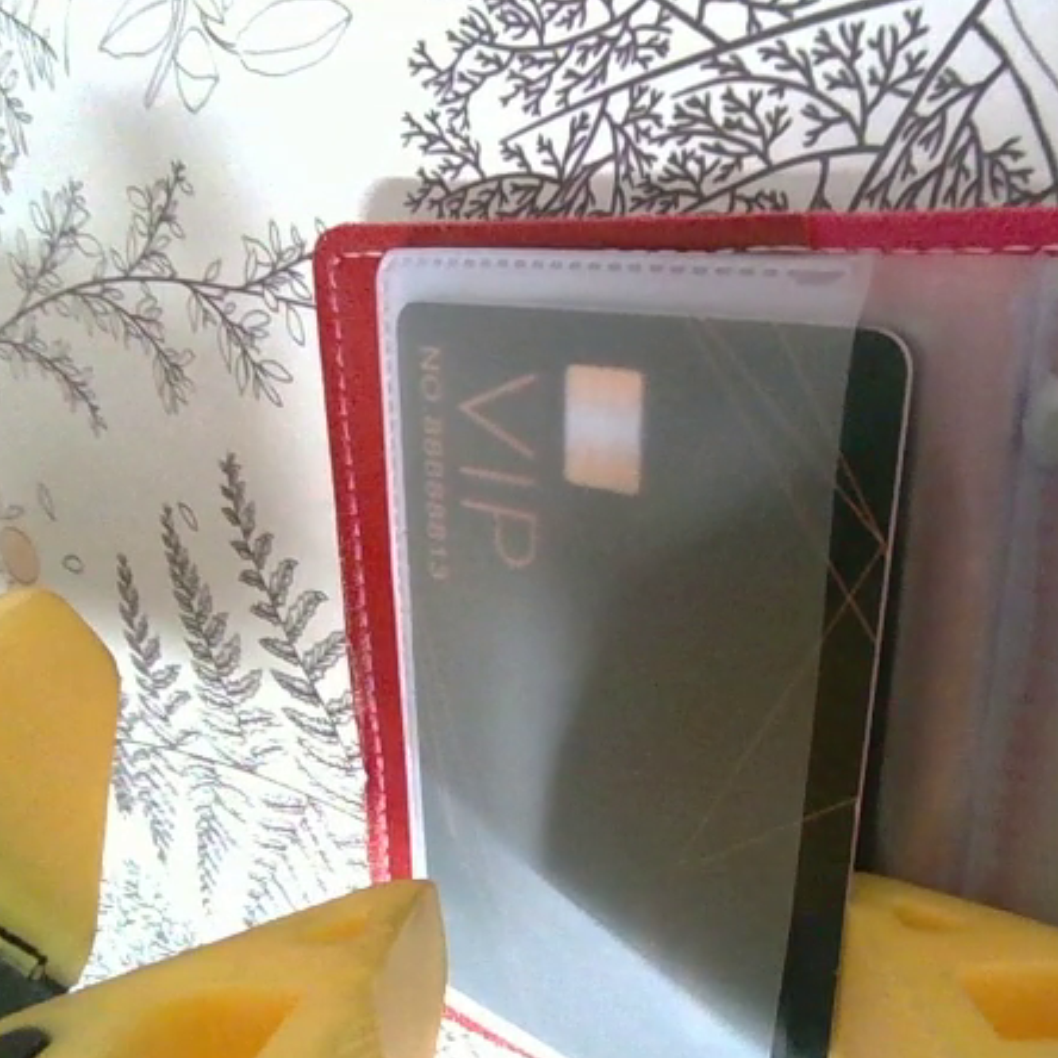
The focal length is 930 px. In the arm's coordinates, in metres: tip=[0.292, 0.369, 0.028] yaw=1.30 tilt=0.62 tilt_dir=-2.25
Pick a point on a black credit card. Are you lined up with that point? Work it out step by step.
Black credit card: at (661, 708)
Going straight down, the gripper lands at: (669, 883)
Offset right in the picture ≈ 0.001 m
Offset up in the picture ≈ 0.020 m
Picture right, in the arm's axes = (cos(yaw), sin(yaw)) = (cos(1.30), sin(1.30)) = (0.267, 0.964)
Picture up, in the arm's axes = (-sin(yaw), cos(yaw)) = (-0.964, 0.267)
Move = offset right · picture right + offset up · picture up = 0.001 · (0.267, 0.964) + 0.020 · (-0.964, 0.267) = (-0.019, 0.006) m
Target = tip + move = (0.292, 0.369) + (-0.019, 0.006) = (0.273, 0.375) m
Length of the move = √((-0.019)² + 0.006²) = 0.01992 m
Lined up (within 0.02 m)? 0.01992 < 0.02, so yes
